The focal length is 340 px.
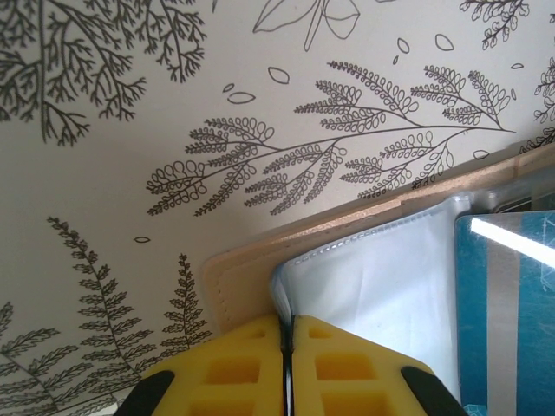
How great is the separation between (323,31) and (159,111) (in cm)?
4.2

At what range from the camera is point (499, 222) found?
0.100 m

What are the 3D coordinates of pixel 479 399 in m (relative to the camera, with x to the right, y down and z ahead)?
(0.073, 0.071, 0.123)

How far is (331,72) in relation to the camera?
8.2 centimetres

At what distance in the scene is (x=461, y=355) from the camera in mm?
119

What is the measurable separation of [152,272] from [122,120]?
0.035 metres

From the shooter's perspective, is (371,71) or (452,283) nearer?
(371,71)

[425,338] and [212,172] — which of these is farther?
[425,338]

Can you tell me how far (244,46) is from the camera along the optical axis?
7.3 centimetres

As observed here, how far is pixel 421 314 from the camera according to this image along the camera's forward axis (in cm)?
11.0

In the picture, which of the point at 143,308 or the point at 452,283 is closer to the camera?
the point at 143,308

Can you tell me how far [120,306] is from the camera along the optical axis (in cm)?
8.0

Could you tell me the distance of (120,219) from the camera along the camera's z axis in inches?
2.95

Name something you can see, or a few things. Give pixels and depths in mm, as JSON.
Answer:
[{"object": "card holder", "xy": [247, 282], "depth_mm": 90}]

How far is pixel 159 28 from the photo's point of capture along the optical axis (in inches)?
2.64

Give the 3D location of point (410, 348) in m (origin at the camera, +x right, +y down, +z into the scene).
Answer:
(0.043, 0.047, 0.112)

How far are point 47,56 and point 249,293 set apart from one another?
0.068 metres

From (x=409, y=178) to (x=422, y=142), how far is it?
11 mm
